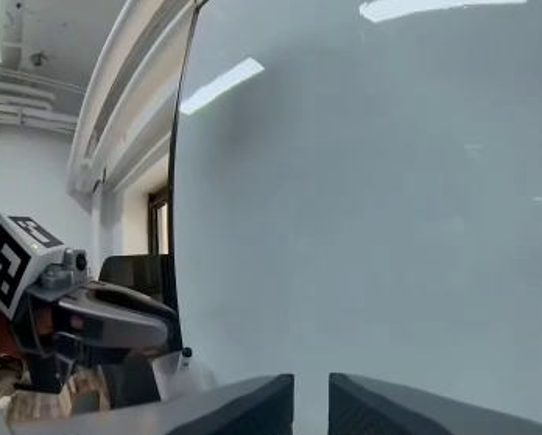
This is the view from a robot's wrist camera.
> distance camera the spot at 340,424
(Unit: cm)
8 centimeters.
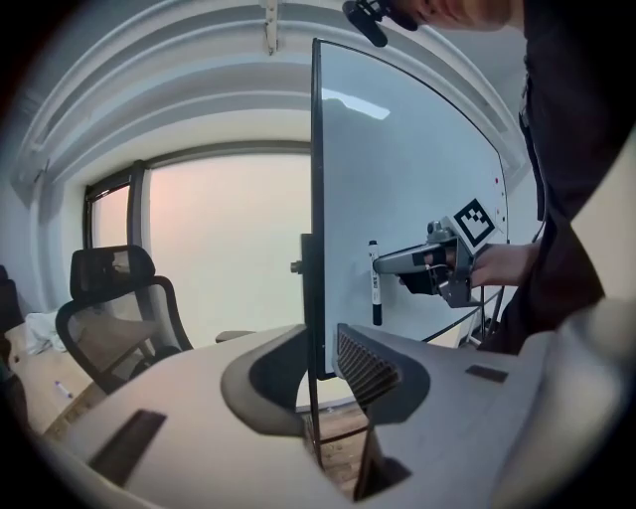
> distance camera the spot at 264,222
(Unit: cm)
92 centimeters.
